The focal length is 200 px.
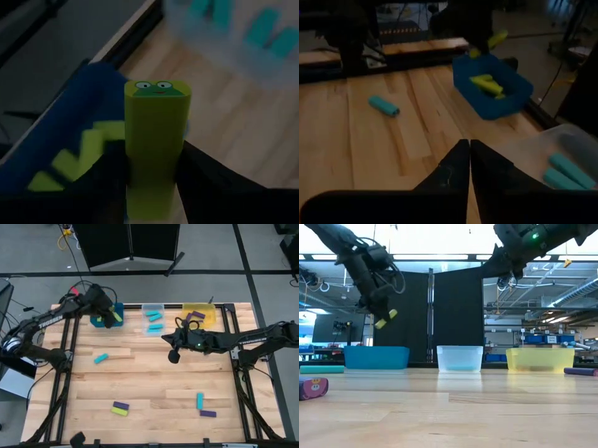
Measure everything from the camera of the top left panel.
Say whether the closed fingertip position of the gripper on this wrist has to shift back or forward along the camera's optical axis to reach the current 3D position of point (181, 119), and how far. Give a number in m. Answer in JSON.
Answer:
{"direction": "back", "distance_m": 0.027}

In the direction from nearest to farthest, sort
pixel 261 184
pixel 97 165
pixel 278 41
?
1. pixel 97 165
2. pixel 261 184
3. pixel 278 41

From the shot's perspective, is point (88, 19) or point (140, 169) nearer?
point (140, 169)

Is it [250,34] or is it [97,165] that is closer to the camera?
[97,165]

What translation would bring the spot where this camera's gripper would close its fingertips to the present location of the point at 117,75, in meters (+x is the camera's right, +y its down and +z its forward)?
(-0.037, -0.060, 0.109)

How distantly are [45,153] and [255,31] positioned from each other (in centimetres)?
31.8

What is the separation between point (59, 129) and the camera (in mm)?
234

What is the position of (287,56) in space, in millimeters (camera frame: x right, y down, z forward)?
(189, -77, 291)

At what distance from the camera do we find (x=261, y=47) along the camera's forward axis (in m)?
0.285

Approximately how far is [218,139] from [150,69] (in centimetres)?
13.0

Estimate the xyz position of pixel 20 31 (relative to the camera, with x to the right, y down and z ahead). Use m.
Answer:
(-0.959, -0.603, 1.429)

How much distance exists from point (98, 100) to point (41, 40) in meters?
1.438

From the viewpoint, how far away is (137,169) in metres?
0.091

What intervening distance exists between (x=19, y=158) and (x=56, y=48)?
1386 millimetres

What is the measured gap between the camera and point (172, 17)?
259 millimetres

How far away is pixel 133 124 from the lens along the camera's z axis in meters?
0.082

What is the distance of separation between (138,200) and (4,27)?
6.111 ft

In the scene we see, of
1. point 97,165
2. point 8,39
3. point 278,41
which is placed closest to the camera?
point 97,165

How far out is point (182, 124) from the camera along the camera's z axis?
0.278 feet

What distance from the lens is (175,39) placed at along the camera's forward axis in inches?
11.84

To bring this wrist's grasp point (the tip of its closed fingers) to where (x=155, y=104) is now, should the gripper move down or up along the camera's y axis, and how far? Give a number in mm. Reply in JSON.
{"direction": "up", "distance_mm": 23}

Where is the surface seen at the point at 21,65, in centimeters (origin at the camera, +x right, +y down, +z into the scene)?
(-90.2, -33.2, 135.2)

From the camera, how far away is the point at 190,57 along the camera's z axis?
0.960 feet

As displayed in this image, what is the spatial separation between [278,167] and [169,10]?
229mm

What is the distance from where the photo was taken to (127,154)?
0.087 metres

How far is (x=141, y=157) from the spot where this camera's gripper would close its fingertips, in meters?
0.022

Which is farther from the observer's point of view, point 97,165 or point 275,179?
point 275,179
